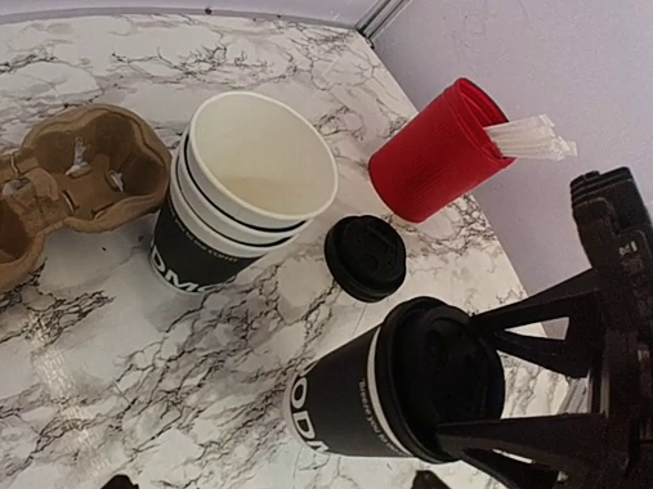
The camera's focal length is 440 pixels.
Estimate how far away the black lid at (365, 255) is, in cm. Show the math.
Physical size ≈ 8.4 cm
Edge pixels: (365, 216), (365, 301)
Apparent size = 301 − 216 = 85 px
Distance = focal length × physical size ÷ apparent size = 440 × 8.4 ÷ 85 = 43.5 cm
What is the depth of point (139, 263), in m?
0.323
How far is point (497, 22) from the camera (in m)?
0.553
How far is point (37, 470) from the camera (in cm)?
23.0
